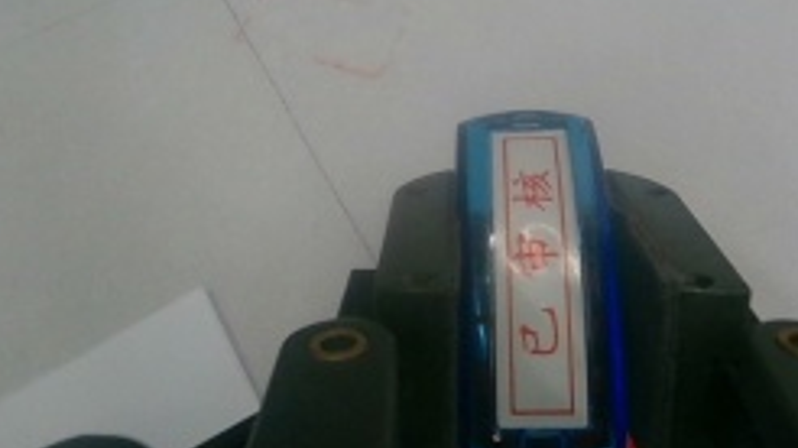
true width of the white label (meters): 0.010
physical length of the white label (meters): 0.039
the white label distance from lens (meters): 0.089
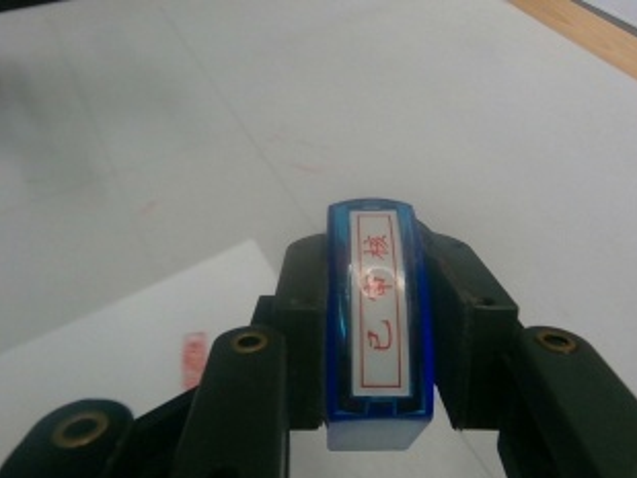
the white label distance from lens (meters): 0.087
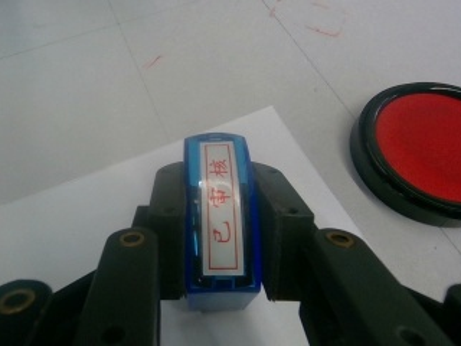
the white label distance from lens (meters): 0.088
